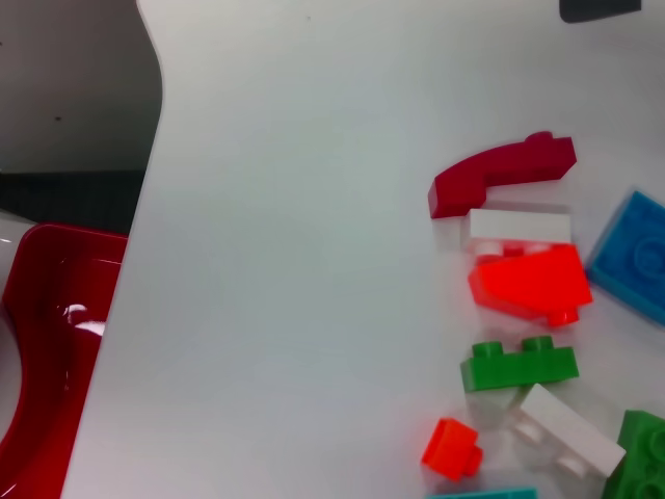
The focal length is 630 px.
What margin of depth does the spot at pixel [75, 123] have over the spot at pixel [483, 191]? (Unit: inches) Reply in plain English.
Just about 24.5 inches.
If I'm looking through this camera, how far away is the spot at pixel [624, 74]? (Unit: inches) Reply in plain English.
That's 9.1 inches.
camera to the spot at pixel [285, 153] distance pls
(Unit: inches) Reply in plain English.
Its depth is about 8.7 inches.
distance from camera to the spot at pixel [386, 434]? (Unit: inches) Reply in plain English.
I'd estimate 7.7 inches.
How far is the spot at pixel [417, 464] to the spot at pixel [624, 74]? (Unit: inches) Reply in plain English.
Looks like 6.2 inches.
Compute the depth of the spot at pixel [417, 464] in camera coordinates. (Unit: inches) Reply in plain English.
Depth: 7.6 inches.
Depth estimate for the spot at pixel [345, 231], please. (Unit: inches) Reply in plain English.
Somewhere near 8.4 inches.
